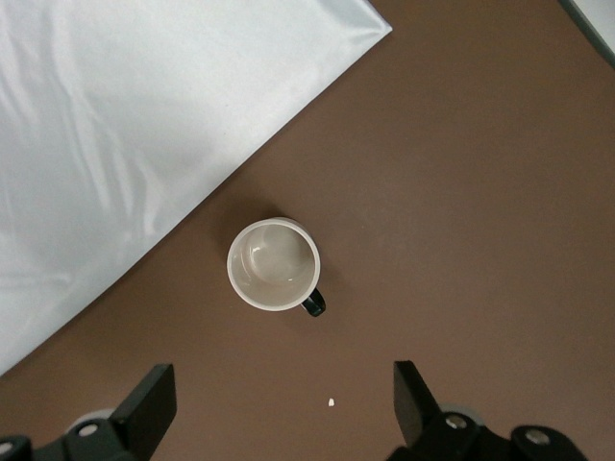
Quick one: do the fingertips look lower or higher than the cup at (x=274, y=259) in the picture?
lower

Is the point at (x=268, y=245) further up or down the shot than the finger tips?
up

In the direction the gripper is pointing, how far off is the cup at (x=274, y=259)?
30.1 cm

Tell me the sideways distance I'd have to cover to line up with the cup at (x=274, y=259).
left: 3.0 cm

